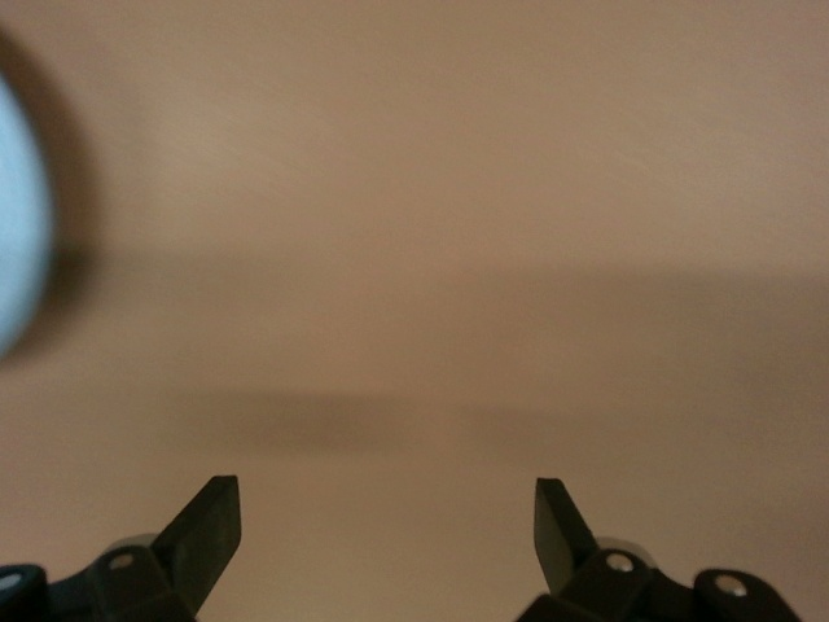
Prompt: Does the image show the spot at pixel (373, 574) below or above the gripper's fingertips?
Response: Below

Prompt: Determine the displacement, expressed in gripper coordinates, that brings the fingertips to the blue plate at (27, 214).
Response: 174 millimeters left, 104 millimeters up, 79 millimeters forward

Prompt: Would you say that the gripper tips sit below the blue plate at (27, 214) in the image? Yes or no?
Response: Yes

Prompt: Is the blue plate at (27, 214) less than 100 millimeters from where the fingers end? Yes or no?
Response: No

